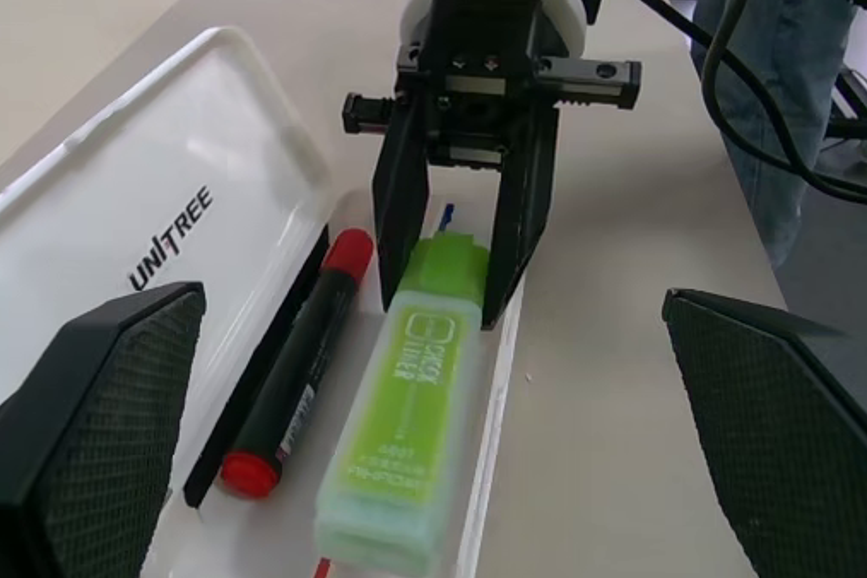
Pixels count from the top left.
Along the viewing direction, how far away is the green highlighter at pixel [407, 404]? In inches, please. 6.9
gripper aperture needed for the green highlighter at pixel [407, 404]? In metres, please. 0.029
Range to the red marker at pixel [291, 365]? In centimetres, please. 24.0
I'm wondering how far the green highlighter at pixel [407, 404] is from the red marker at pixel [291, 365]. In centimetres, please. 7.5
